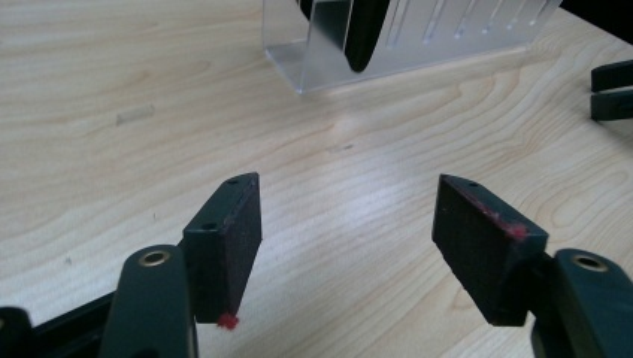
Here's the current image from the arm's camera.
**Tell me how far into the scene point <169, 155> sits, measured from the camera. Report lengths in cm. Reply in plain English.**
The camera is 18.0 cm from point <169, 155>.

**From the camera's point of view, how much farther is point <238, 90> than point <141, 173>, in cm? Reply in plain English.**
About 5.4 cm.

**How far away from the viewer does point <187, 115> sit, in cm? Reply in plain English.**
Maybe 20.0 cm.

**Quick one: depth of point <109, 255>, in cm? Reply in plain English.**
I'd say 14.1 cm.

